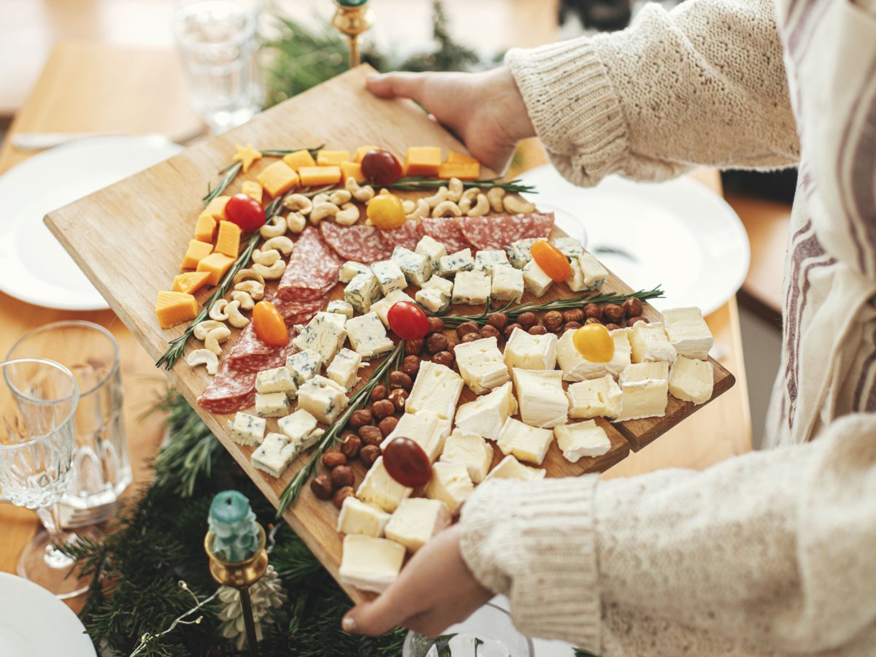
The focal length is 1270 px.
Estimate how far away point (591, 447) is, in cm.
76.4
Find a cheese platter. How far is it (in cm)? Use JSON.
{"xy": [382, 319], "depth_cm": 82.2}
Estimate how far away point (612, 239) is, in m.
1.062
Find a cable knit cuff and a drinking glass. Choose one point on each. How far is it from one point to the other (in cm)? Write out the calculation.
Cable knit cuff: pixel (539, 555), depth: about 65.9 cm
Drinking glass: pixel (89, 415), depth: about 85.3 cm
Difference across the image: about 29.2 cm
Depth difference = 85.3 - 65.9 = 19.4 cm
Distance = sqrt(difference across the image^2 + depth difference^2) = sqrt(29.2^2 + 19.4^2) = 35.1 cm
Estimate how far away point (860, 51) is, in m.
0.602
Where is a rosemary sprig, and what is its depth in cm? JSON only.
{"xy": [551, 305], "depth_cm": 83.6}
